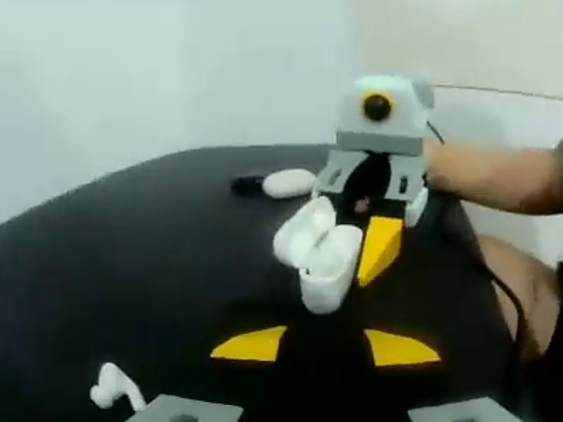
Distance of pixel (550, 60) from the lens, in centimetres?
=> 44.2
Which is closest to the camera between the black table located at (76, 269) and the loose earphone located at (113, 385)?
=> loose earphone
Does pixel (413, 219) sit beyond the 40 centimetres mark from the camera?
=> No.
Along the optical axis, what's the offset from the open case located at (317, 246) to the closed white case located at (289, 184), in centimetres?
=> 18.2
From the camera, how far is pixel (559, 139), in centimetres?
=> 50.4
Which of pixel (134, 257) and pixel (475, 391) is the camera farther from?
=> pixel (134, 257)
I'm wondering how far the closed white case located at (289, 184) is from the open case located at (317, 246). (in centimetres)
=> 18.9
